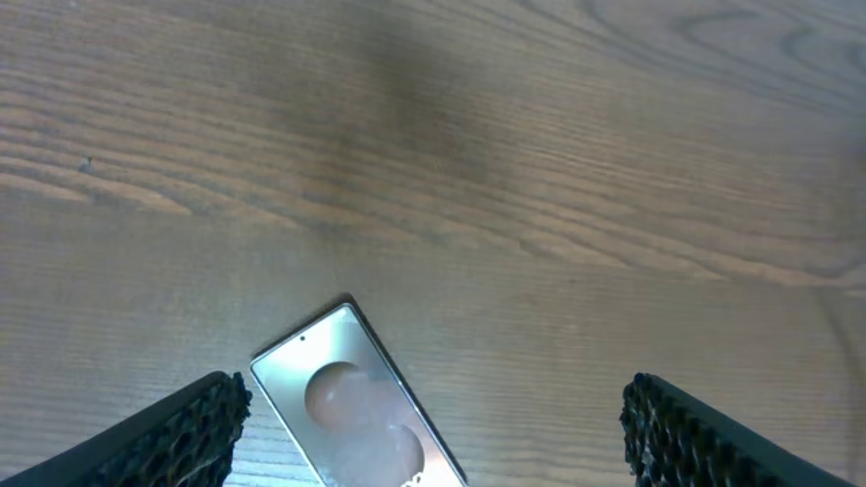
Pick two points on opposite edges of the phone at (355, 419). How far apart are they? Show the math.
Real span ≈ 8.1 cm
Opposite edges: (303, 453), (408, 387)
Span in the image = √((408 − 303)² + (453 − 387)²) = 124 px
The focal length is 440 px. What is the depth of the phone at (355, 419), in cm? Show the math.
Depth = focal length × real span ÷ span in the image = 440 × 8.1 ÷ 124 = 28.7 cm
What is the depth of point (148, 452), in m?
0.067
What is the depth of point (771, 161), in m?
0.432
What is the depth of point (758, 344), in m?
0.395
